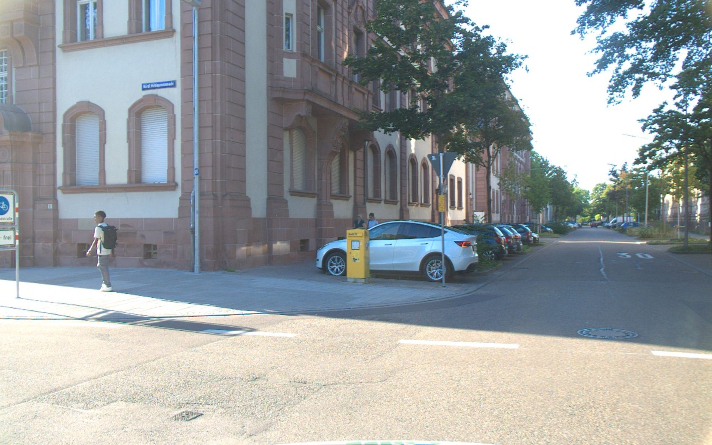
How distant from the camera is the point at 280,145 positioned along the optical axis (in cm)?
2016

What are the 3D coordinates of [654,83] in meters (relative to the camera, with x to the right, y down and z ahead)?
(10.58, -4.68, 21.65)

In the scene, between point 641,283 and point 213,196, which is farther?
point 213,196

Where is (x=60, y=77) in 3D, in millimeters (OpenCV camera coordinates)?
(-9681, -4335, 19235)

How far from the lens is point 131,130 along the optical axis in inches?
717

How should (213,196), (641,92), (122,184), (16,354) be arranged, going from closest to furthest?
(16,354)
(213,196)
(122,184)
(641,92)

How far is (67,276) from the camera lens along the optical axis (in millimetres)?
16269

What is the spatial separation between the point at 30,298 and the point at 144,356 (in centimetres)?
709

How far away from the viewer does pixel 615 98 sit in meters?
21.0

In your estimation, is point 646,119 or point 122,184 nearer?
point 122,184

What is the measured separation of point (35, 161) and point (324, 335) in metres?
15.4

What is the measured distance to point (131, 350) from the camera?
730cm

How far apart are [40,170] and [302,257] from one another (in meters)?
9.03

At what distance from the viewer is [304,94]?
2007 cm

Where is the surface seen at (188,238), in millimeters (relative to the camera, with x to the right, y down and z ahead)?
(-4958, 534, 17119)

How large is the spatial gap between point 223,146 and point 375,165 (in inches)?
540

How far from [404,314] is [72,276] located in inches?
416

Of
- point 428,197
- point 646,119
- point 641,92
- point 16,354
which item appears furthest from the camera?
point 428,197

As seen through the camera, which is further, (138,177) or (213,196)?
(138,177)

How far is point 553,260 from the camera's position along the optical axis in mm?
23972

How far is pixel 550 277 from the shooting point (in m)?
16.8

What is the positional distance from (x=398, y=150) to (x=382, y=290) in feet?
66.4

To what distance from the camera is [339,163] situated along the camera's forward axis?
85.0 ft
